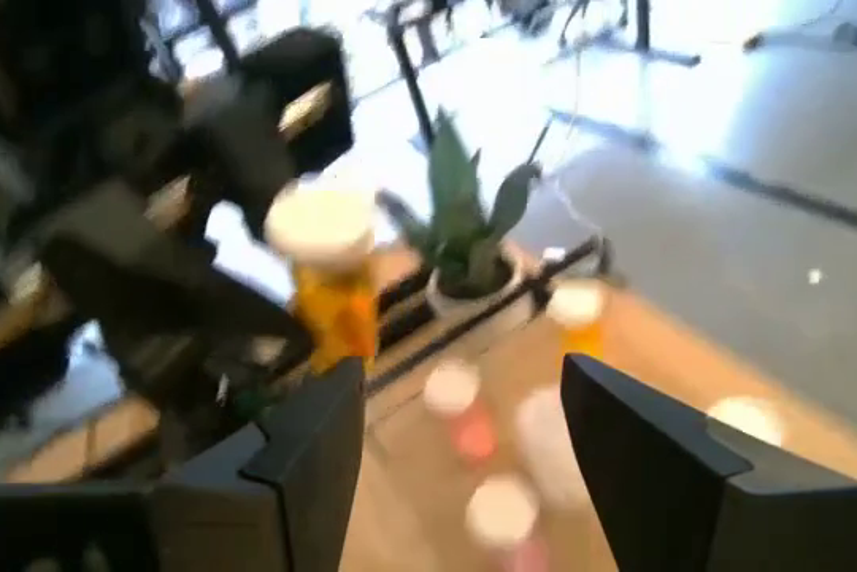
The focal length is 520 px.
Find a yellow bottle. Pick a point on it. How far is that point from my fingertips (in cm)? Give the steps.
Where the fingertips would meet: at (472, 375), depth ≈ 10.9 cm
Yellow bottle: at (576, 304), depth ≈ 27.6 cm
Forward = object depth - fingertip depth = 27.6 - 10.9 = 16.7 cm
Right of the fingertips ≈ 7.2 cm
Down from the fingertips ≈ -0.9 cm
Straight-line distance = sqrt(forward^2 + right^2 + down^2) = sqrt(16.7^2 + 7.2^2 + (-0.9)^2) = 18.2 cm
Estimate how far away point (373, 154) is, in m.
2.94
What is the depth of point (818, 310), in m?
1.43
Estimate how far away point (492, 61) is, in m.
3.52
